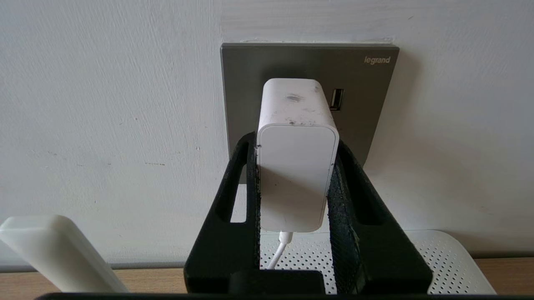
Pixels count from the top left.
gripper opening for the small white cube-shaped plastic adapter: 2.9 centimeters
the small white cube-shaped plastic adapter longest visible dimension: 7.0 centimeters
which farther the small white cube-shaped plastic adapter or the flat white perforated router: the flat white perforated router
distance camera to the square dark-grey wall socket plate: 14.4 centimeters
